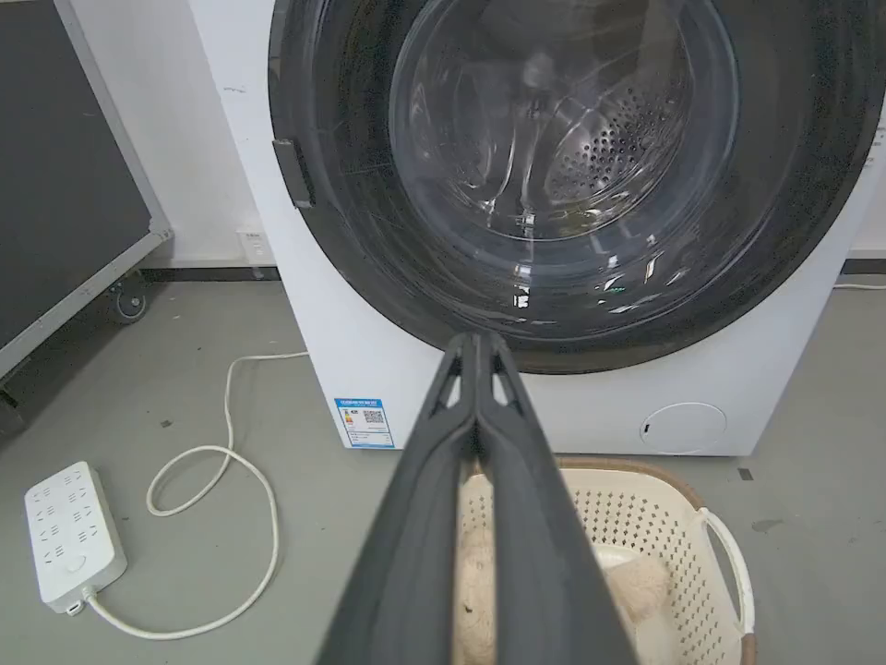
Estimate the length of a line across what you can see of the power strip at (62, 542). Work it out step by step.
True size ≈ 11.4 cm
Endpoints: (33, 552), (114, 526)
Size in the image = √((114 - 33)² + (552 - 526)²) = 85 px
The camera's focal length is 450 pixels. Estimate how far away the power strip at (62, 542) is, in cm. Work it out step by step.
Depth = focal length × true size / size in the image = 450 × 11.4 / 85 = 60.4 cm
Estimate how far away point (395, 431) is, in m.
0.669
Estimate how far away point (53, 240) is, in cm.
84.1
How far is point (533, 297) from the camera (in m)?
0.491
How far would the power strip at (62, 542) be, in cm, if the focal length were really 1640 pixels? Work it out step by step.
Depth = focal length × true size / size in the image = 1640 × 11.4 / 85 = 220.0 cm
